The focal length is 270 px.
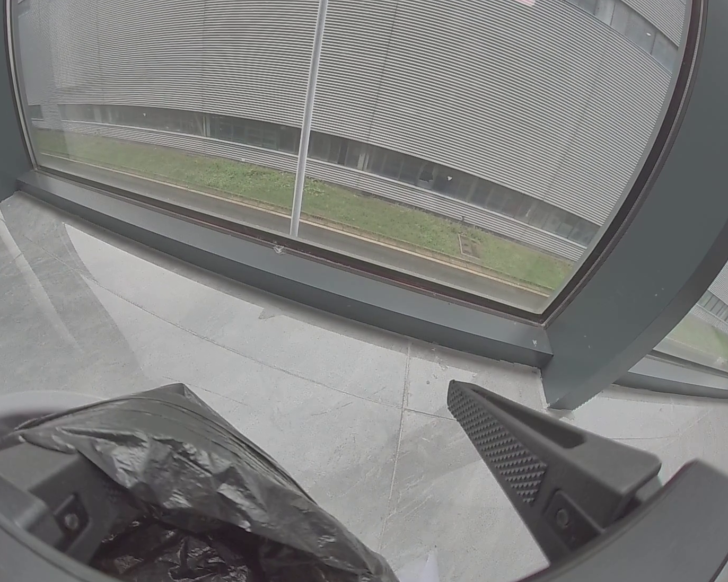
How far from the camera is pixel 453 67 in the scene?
271 millimetres

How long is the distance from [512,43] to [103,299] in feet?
2.274

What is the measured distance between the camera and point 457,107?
0.315 metres

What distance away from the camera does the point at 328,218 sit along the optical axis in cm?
43.0

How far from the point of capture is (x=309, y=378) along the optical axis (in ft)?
1.210

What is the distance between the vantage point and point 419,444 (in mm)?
347

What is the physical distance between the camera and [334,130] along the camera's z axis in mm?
337

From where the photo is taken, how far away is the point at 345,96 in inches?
12.31

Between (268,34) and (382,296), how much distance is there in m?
0.417

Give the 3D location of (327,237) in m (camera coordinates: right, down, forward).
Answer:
(-0.061, -0.089, 0.458)

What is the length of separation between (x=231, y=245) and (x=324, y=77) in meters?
0.307

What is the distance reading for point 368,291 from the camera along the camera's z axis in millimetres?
443

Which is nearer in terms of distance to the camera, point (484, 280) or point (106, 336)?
point (106, 336)

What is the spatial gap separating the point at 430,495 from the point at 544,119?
485 millimetres

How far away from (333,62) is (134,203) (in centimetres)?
48.7

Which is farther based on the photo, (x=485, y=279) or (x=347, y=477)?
(x=485, y=279)

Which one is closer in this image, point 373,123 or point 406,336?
point 373,123

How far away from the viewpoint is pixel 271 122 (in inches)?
13.18

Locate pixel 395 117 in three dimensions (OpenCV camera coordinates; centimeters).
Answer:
(5.0, -23.0, 33.1)

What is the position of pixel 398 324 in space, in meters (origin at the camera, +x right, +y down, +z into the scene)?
(0.055, 0.053, 0.443)

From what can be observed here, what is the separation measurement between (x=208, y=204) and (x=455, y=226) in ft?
1.422
